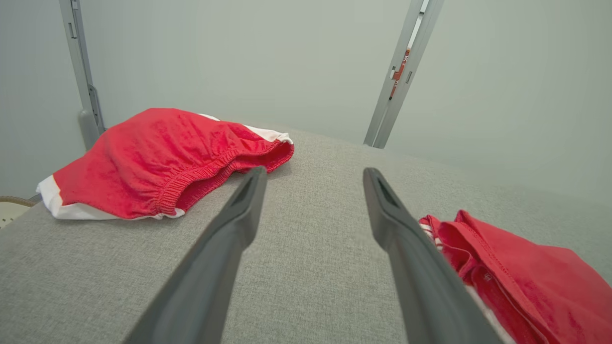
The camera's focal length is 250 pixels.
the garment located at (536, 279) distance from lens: 8.5 in
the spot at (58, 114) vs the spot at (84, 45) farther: the spot at (84, 45)
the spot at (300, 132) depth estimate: 20.0 in
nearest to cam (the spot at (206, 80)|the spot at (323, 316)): the spot at (323, 316)
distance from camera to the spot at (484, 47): 25.7 in
